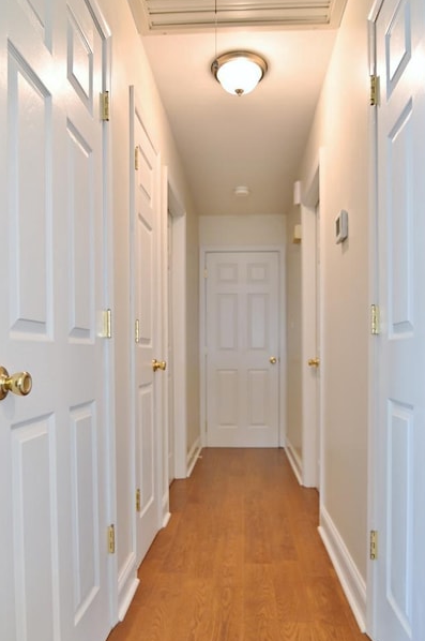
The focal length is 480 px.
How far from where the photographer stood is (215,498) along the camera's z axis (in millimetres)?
3013

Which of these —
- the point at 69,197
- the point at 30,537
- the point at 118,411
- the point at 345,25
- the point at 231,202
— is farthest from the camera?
the point at 231,202

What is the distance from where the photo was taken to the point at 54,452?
1145mm

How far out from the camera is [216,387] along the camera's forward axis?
15.9 feet

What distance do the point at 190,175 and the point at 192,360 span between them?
1541 millimetres

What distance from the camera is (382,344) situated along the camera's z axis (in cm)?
146

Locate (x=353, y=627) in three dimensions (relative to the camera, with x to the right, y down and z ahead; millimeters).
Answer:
(473, 1031, 1506)

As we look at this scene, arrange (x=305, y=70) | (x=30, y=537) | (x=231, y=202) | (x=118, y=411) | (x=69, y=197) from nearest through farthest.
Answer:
1. (x=30, y=537)
2. (x=69, y=197)
3. (x=118, y=411)
4. (x=305, y=70)
5. (x=231, y=202)

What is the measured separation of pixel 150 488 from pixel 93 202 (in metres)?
1.38

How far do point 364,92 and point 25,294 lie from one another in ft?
4.38

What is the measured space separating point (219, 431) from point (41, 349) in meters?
3.88

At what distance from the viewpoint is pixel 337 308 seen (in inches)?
85.4

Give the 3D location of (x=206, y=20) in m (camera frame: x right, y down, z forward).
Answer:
(-0.03, -1.29, 2.24)

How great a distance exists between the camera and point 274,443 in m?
4.76

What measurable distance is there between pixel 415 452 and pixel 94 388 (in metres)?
0.94

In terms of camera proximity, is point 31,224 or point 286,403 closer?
point 31,224

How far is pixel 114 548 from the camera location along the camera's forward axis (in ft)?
5.12

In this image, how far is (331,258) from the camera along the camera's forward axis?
233 centimetres

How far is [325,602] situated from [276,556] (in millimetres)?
441

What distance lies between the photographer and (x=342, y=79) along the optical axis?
214 cm

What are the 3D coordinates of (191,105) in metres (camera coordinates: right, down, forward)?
(-0.12, -1.23, 2.94)

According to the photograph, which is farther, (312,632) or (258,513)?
(258,513)
